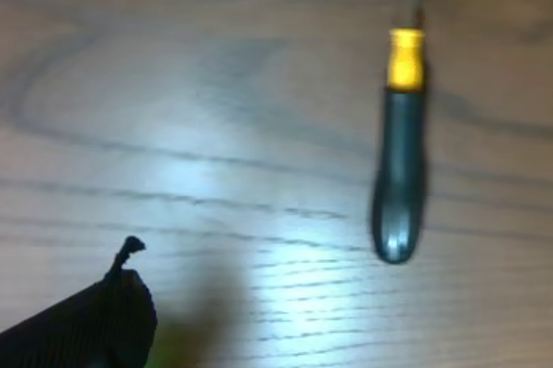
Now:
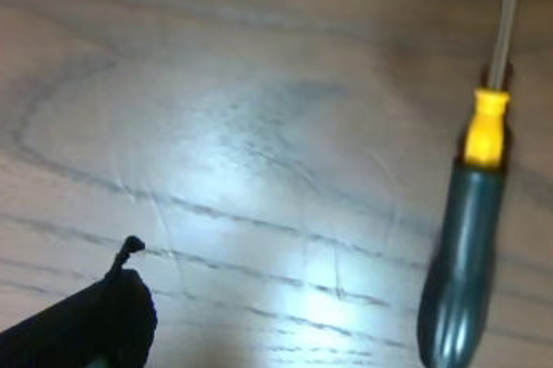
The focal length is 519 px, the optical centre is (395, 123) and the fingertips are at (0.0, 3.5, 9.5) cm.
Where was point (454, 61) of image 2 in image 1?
[376, 9]
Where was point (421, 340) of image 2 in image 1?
[375, 240]
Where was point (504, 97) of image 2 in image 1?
[417, 33]
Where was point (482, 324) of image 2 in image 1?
[419, 219]
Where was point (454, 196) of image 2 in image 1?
[387, 119]
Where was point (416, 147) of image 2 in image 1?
[353, 83]
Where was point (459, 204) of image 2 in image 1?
[391, 125]
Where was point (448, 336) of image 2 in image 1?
[392, 231]
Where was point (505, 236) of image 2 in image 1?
[433, 148]
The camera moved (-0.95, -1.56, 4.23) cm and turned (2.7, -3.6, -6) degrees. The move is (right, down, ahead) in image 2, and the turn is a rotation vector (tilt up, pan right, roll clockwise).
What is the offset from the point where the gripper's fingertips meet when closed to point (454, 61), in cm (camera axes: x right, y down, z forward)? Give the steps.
In image 1: (376, 9)
Lens distortion: small
With the camera's turn undone = (376, 9) rotated by (-2.7, 3.6, 6) degrees = (419, 35)
Shift in x = 419 - 454 = -35 px
Pixels from centre = 419 - 395 = 24 px
Depth = (focal length · move right - pixels from centre · move ahead) / shift = (519 · (-0.95) - 24 · 4.23) / (-35) = (-493.05 - 101.52) / (-35) = -594.57 / (-35) = 17.0 cm
Right of the camera = (x - centre x) · depth / focal length = (454 - 395) · 17.0 / 519 = 1.9 cm
Down from the camera = (y - centre y) · depth / focal length = (61 - 123) · 17.0 / 519 = -2.0 cm
From the fingertips = (right, down, depth) - fingertips = (1.9, -2.0, 17.0) - (0.0, 3.5, 9.5) = (1.9, -5.5, 7.5) cm
Between the fingers? no
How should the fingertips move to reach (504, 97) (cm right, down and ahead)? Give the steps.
In image 1: (417, 33)
Lens distortion: small
With the camera's turn undone = (417, 33) rotated by (-2.7, 3.6, 6) degrees = (457, 62)
Shift in x = 457 - 504 = -47 px
Pixels from centre = 457 - 395 = 62 px
Depth = (focal length · move right - pixels from centre · move ahead) / shift = (519 · (-0.95) - 62 · 4.23) / (-47) = (-493.05 - 262.26) / (-47) = -755.31 / (-47) = 16.1 cm
Right of the camera = (x - centre x) · depth / focal length = (504 - 395) · 16.1 / 519 = 3.4 cm
Down from the camera = (y - centre y) · depth / focal length = (97 - 123) · 16.1 / 519 = -0.8 cm
From the fingertips = (right, down, depth) - fingertips = (3.4, -0.8, 16.1) - (0.0, 3.5, 9.5) = (3.4, -4.3, 6.6) cm
Between the fingers? no
